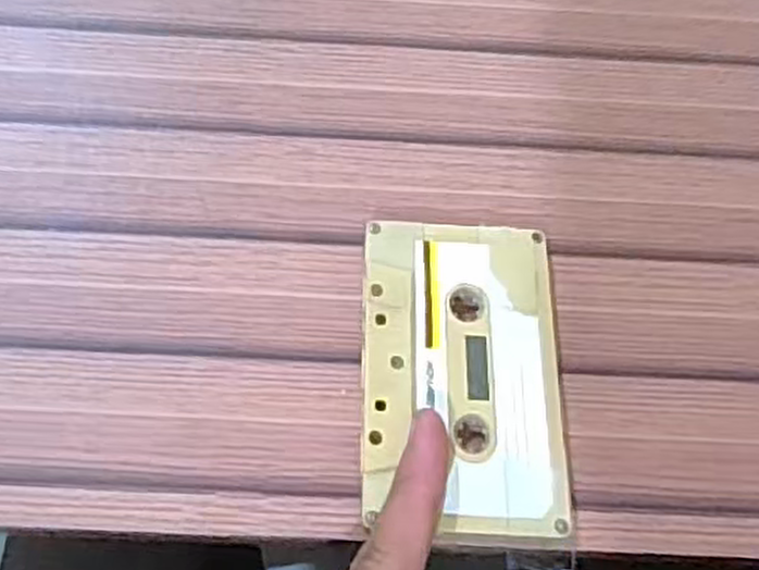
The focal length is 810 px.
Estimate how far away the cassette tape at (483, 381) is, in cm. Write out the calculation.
Opposite edges: (466, 226), (466, 545)
Real size ≈ 10.5 cm
Size in the image = 545 - 226 = 319 px
Depth = focal length × real size / size in the image = 810 × 10.5 / 319 = 26.7 cm
